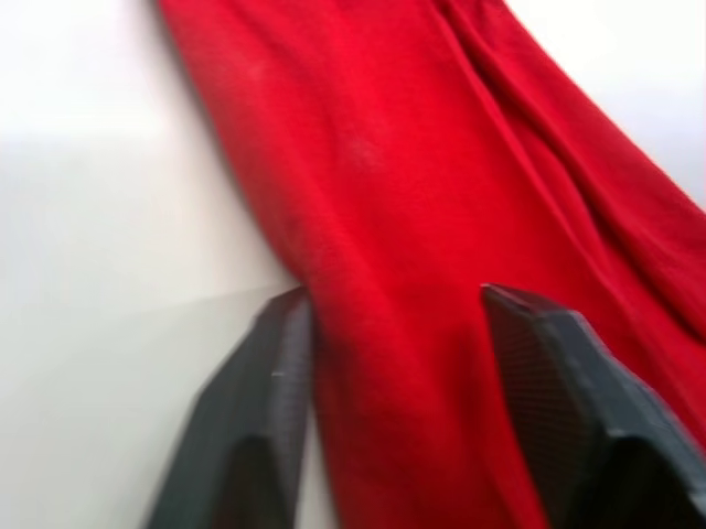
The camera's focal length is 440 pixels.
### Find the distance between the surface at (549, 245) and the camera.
4.9 in

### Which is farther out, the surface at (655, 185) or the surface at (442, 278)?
the surface at (655, 185)

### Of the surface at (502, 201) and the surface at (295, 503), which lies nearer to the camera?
the surface at (295, 503)

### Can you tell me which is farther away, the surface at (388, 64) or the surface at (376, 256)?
the surface at (388, 64)

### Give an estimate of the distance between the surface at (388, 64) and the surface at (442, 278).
3.1 in

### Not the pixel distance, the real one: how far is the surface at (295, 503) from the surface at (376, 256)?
2.2 in

